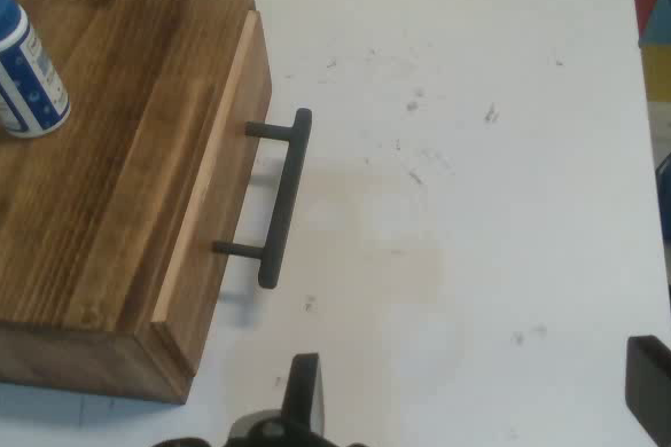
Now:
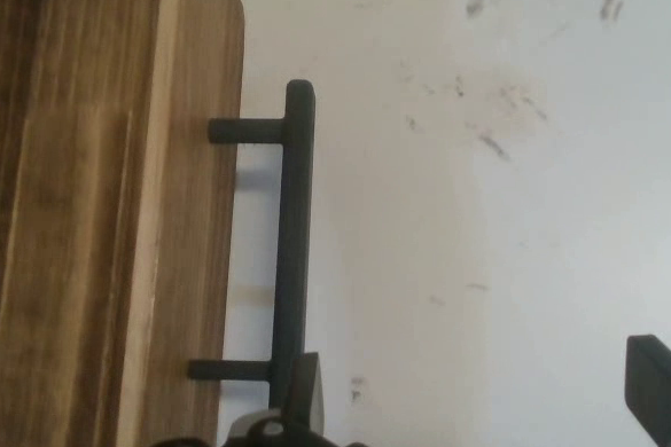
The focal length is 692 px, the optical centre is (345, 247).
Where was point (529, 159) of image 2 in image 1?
[436, 188]
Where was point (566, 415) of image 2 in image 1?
[444, 329]
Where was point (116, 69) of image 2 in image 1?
[211, 66]
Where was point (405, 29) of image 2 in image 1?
[369, 112]
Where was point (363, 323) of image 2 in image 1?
[320, 266]
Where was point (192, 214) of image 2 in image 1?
[230, 163]
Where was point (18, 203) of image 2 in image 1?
[145, 117]
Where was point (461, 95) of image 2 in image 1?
[398, 149]
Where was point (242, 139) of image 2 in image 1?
[264, 135]
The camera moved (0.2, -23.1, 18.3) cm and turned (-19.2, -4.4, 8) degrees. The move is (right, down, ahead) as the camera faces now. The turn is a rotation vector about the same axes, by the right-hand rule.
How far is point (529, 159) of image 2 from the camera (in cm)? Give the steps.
Match in image 1: (436, 188)
Lens distortion: small
Corrected for the turn = (436, 188) rotated by (19.2, 4.4, -8) degrees = (475, -82)
Shift in y = -82 - 159 = -241 px
Pixels from centre = -82 - 247 = -329 px
Depth = (focal length * move down - pixels from centre * move ahead) / shift = (692 * (-23.1) - (-329) * 18.3) / (-241) = (-15985.2 - (-6020.7)) / (-241) = -9964.5 / (-241) = 41.3 cm
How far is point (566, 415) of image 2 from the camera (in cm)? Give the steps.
Match in image 1: (444, 329)
Lens distortion: small
Corrected for the turn = (444, 329) rotated by (19.2, 4.4, -8) degrees = (496, 75)
Shift in y = 75 - 415 = -340 px
Pixels from centre = 75 - 247 = -172 px
Depth = (focal length * move down - pixels from centre * move ahead) / shift = (692 * (-23.1) - (-172) * 18.3) / (-340) = (-15985.2 - (-3147.6)) / (-340) = -12837.6 / (-340) = 37.8 cm
